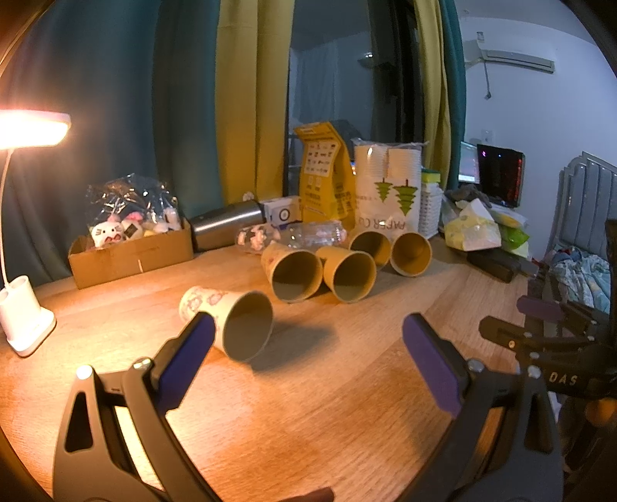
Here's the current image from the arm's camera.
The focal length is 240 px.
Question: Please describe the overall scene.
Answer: A wooden table in a room holds several paper cups lying on their sides, with a lit lamp at the left and assorted packages towards the back. Blue and yellow curtains hang beside a dark window, and a monitor stands further away at the right. Dark gripper fingers with purple pads extend into the foreground.

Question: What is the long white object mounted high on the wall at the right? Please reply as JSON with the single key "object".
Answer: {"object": "air conditioner"}

Question: Which would the camera see as farther away: the surface at column 445, row 422 or the yellow bag at pixel column 324, row 173?
Answer: yellow bag at pixel column 324, row 173

Question: Is the steel flask at pixel column 228, row 227 nearer to the camera than the wooden table at pixel column 327, row 406, or the other way round?
Answer: wooden table

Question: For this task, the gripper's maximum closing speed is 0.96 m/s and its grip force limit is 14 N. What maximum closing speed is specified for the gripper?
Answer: 0.96 m/s

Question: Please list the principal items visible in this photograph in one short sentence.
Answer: The view includes paper cups, a lamp, a cardboard box of plush toys, a metallic cylinder, bags, curtains, a monitor and an air conditioner.

Question: How far away from the viewer does the surface at column 176, row 178 sit, in centimeters? Number only.
Answer: 43.5

Question: Would you say the surface at column 155, row 260 is behind the surface at column 188, row 215, depth-wise, from the camera's view? Answer yes or no.
Answer: No

